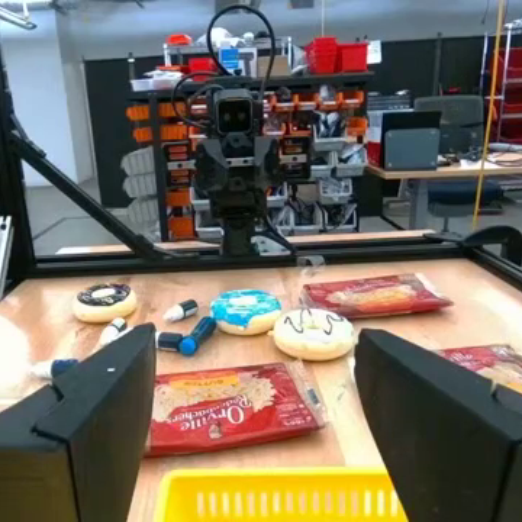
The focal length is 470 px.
the red food packet at (490, 360) left/right of gripper: right
fingertip approach distance the doughnut at (245, 309): 39.3 cm
depth reading for the red food packet at (490, 360): 42.5 cm
Aim at the red food packet at (490, 360) image vertical direction: down
